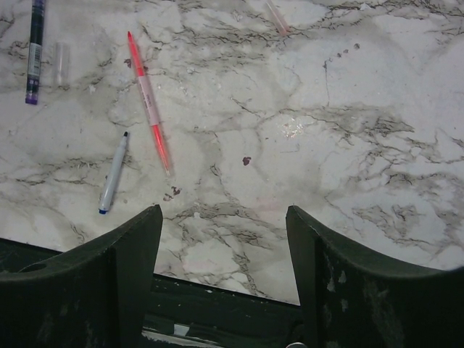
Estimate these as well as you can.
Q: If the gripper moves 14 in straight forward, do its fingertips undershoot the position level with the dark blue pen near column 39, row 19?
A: no
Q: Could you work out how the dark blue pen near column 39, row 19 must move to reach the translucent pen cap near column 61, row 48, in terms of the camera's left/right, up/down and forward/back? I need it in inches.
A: right 0.7, down 1.0, forward 0.3
